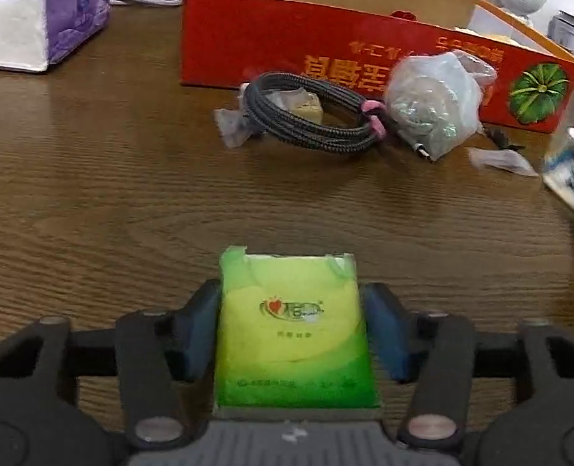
**I wonder if the purple tissue box seen at (31,17) is further away from the camera than the green tissue pack seen at (293,329). Write 1 for yes and 0 for no.**
1

**Camera distance of the spot at (536,1)?**
59.1 centimeters

**Is the distance from the camera to the spot at (220,114) greater than the distance to the red cardboard box seen at (362,54)? Write 1 for yes and 0 for no.**
0

